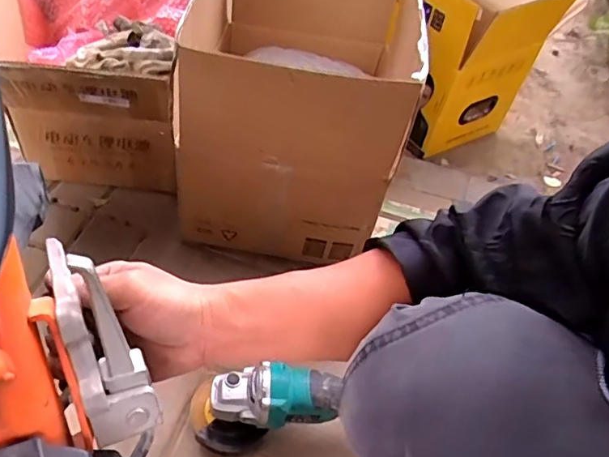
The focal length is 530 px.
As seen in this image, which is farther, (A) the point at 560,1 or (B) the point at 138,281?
(A) the point at 560,1

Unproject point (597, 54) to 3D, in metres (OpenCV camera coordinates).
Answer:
(0.791, -0.473, 1.570)

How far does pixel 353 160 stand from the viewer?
0.717 meters

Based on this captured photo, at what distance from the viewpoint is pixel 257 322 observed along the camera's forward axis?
36.5 centimetres

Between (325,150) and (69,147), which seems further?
(69,147)

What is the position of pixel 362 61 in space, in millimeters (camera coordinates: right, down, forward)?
(115, -338, 1115)

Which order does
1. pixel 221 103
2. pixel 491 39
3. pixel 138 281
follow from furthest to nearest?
pixel 491 39
pixel 221 103
pixel 138 281

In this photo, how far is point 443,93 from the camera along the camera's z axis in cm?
108.2

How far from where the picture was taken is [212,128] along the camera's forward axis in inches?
27.20

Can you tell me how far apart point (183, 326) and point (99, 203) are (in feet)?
2.085

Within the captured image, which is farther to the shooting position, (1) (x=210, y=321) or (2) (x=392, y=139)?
(2) (x=392, y=139)

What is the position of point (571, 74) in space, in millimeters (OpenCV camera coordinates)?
(715, -414, 1548)

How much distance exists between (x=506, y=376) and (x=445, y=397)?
0.096 feet

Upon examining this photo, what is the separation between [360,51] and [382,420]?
3.035 feet

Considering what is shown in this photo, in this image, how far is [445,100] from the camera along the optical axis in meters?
1.094

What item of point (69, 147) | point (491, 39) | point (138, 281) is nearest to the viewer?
point (138, 281)

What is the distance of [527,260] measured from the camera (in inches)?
12.57

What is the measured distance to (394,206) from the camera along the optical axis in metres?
1.011

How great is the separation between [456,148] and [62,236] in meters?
0.839

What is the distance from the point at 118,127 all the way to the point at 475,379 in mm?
731

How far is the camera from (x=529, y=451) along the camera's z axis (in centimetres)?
25.9

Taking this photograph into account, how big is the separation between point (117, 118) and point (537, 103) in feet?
3.525

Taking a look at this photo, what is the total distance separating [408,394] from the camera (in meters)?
0.271
